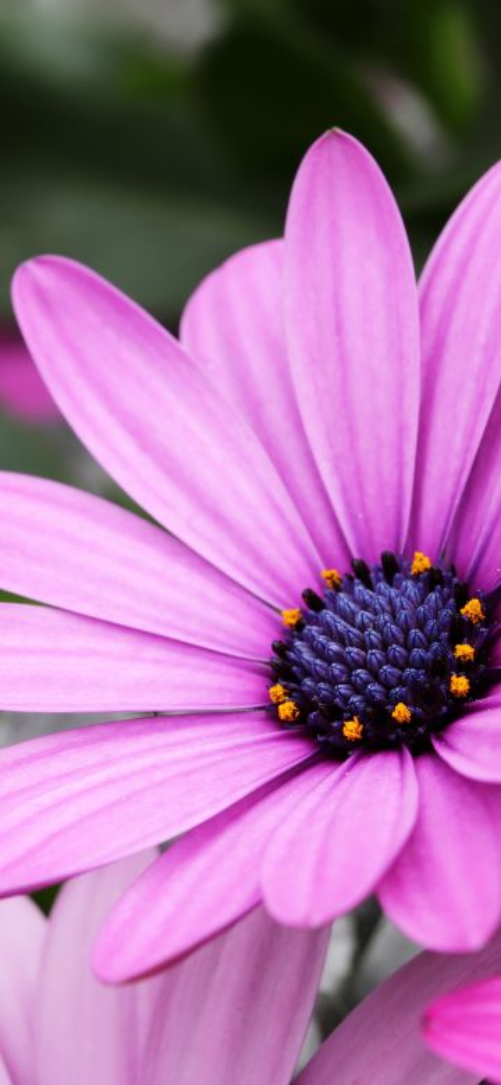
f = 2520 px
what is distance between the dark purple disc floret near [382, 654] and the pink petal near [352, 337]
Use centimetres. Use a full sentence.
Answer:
The direct distance between the dark purple disc floret near [382, 654] and the pink petal near [352, 337] works out to 1.7 centimetres.
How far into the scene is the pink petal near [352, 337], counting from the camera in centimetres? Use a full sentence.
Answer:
The photo places the pink petal near [352, 337] at a depth of 13.5 centimetres.
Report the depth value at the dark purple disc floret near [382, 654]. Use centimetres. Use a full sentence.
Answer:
Looking through the camera, the dark purple disc floret near [382, 654] is about 13.6 centimetres away.
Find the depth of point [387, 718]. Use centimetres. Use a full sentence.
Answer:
The distance from the camera to point [387, 718] comes out to 13.0 centimetres.
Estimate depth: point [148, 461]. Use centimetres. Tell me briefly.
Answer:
Point [148, 461] sits 13.9 centimetres from the camera.
